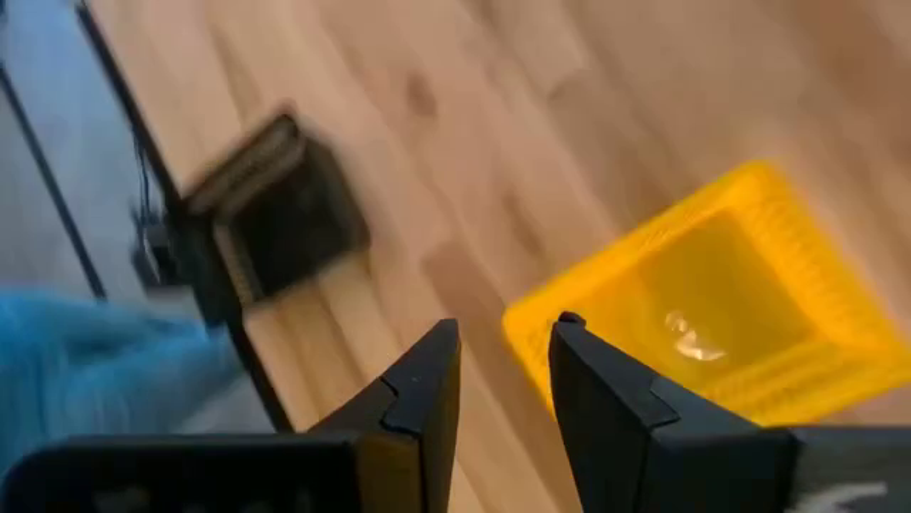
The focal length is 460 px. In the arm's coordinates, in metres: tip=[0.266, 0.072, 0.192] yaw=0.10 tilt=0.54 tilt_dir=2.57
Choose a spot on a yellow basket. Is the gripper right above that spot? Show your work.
Yellow basket: pixel (726, 297)
Where the gripper would land: (616, 280)
Offset right in the image ≈ 0.061 m
Offset up in the image ≈ -0.007 m
Image right, in the arm's axes = (cos(yaw), sin(yaw)) = (cos(0.10), sin(0.10)) = (0.995, 0.100)
Image up, in the arm's axes = (-sin(yaw), cos(yaw)) = (-0.100, 0.995)
Move = offset right * image right + offset up * image up = 0.061 * (0.995, 0.100) + (-0.007) * (-0.100, 0.995) = (0.061, -0.001) m
New position = tip + move = (0.266, 0.072) + (0.061, -0.001) = (0.327, 0.071) m
Length of the move = sqrt(0.061^2 + (-0.001)^2) = 0.061 m
Lined up (within 0.02 m)? 0.061 >= 0.02, so no
